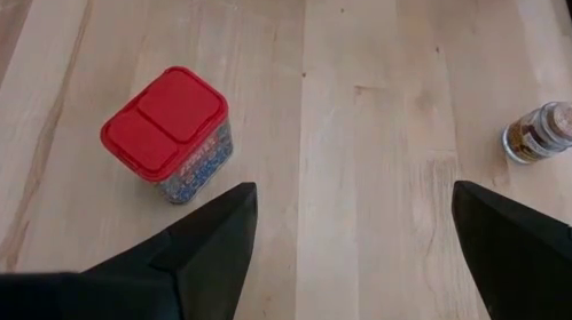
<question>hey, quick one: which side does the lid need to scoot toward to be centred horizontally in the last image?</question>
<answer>right</answer>
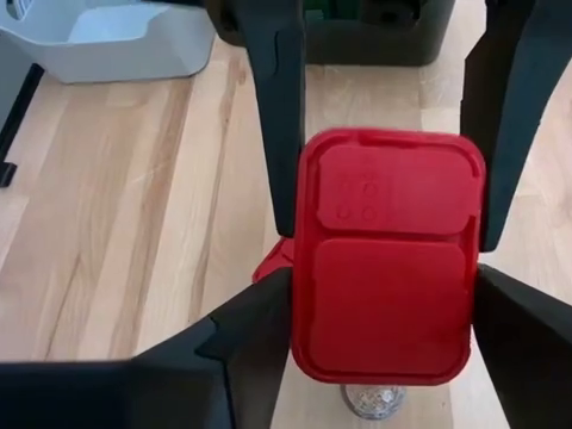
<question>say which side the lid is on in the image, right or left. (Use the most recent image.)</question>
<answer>right</answer>
